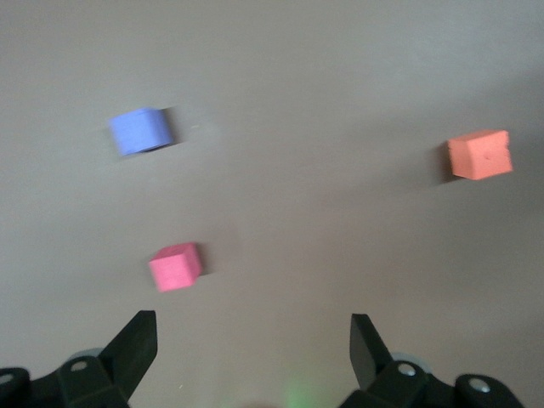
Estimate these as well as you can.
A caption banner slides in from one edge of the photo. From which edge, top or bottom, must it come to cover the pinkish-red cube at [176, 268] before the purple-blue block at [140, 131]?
Bottom
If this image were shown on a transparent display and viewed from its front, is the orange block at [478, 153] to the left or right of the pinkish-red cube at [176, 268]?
Right
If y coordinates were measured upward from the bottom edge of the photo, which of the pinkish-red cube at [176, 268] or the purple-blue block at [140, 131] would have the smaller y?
The pinkish-red cube
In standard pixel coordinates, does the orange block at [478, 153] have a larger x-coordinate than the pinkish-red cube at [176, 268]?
Yes
